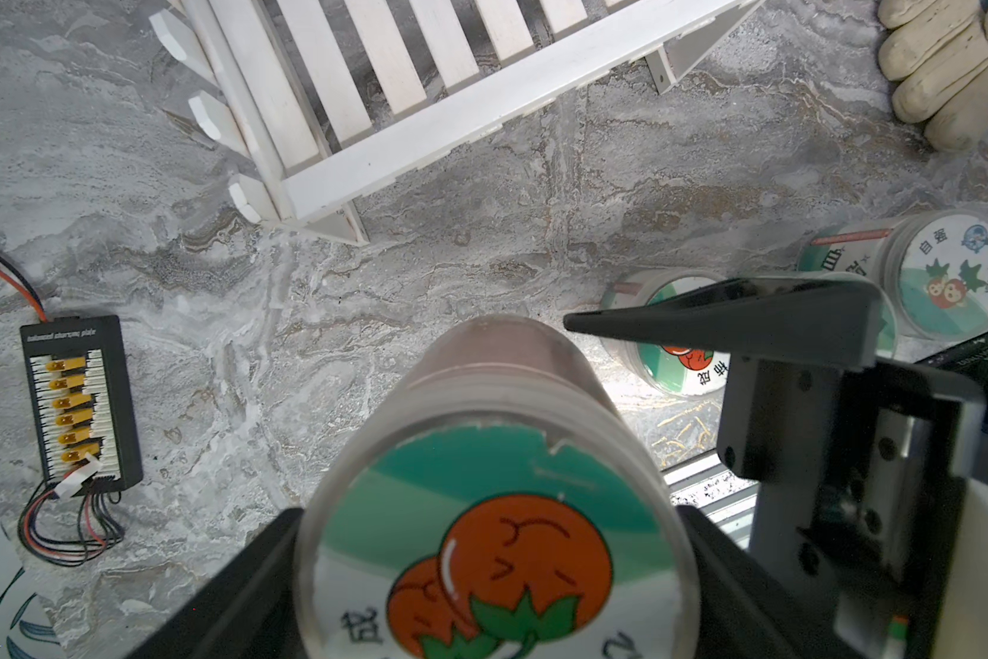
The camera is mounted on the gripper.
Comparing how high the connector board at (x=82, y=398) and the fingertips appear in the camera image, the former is higher.
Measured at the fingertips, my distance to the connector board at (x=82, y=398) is 408 mm.
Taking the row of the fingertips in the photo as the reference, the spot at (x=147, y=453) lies above it.
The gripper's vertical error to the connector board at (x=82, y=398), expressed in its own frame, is 123 mm down.
